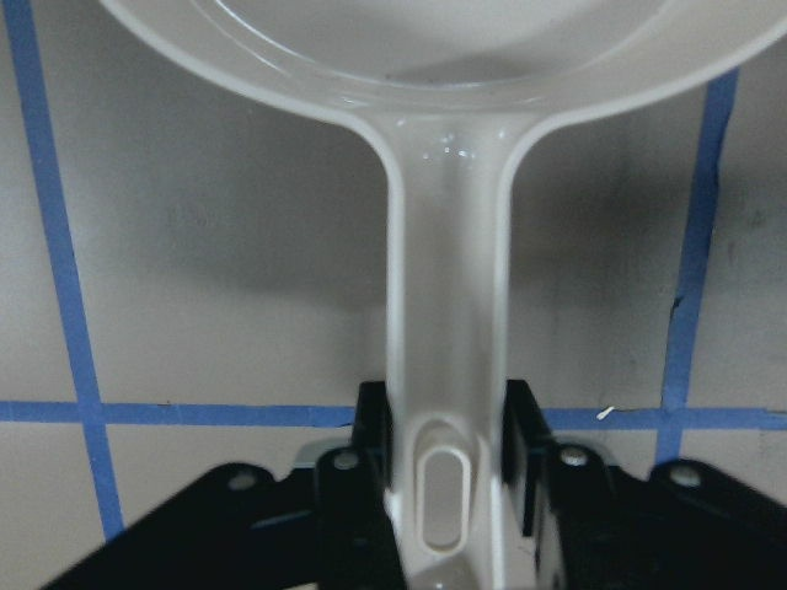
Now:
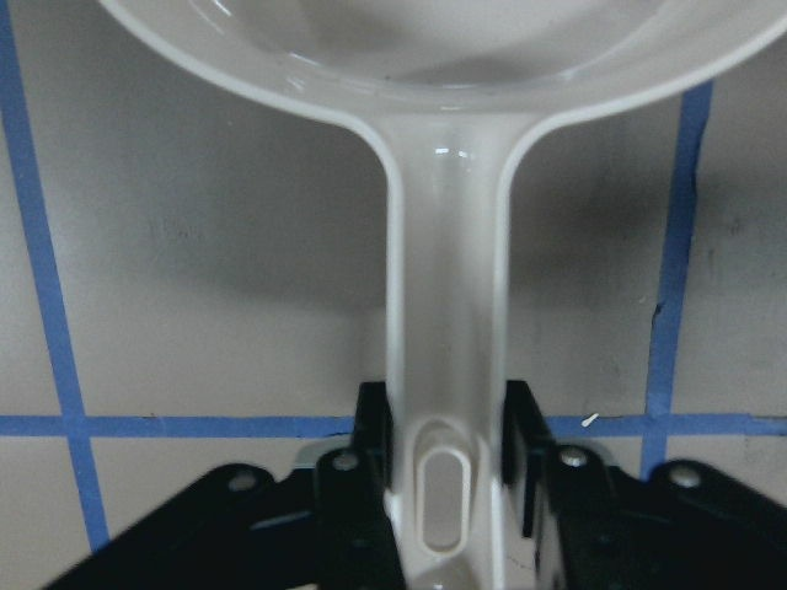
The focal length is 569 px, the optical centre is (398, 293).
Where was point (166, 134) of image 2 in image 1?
[185, 121]
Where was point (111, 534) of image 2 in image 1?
[125, 521]
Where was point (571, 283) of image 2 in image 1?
[589, 275]
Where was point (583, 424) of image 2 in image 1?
[598, 417]
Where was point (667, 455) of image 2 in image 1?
[681, 449]
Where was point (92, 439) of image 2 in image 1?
[108, 426]
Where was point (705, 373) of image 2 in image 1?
[722, 367]
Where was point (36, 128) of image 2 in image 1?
[54, 114]
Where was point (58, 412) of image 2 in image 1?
[74, 399]
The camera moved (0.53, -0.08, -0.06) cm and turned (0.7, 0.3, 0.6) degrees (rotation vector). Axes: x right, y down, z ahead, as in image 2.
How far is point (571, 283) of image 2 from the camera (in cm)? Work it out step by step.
Match in image 1: (589, 275)
Lens distortion: small
Without the rotation = (589, 275) rotated by (-0.7, -0.3, -0.6) degrees = (585, 280)
Parallax in x = 585 - 571 = 14 px
Pixels from centre = 585 - 398 = 187 px
Depth = (focal length × move right - pixels from centre × move ahead) / parallax = (569 × 0.53 - 187 × (-0.06)) / 14 = (301.57 - (-11.22)) / 14 = 312.79 / 14 = 22.3 cm
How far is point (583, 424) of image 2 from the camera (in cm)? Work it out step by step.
Match in image 1: (598, 417)
Lens distortion: small
Without the rotation = (598, 417) rotated by (-0.7, -0.3, -0.6) degrees = (597, 422)
Parallax in x = 597 - 583 = 14 px
Pixels from centre = 597 - 398 = 199 px
Depth = (focal length × move right - pixels from centre × move ahead) / parallax = (569 × 0.53 - 199 × (-0.06)) / 14 = (301.57 - (-11.94)) / 14 = 313.51 / 14 = 22.4 cm
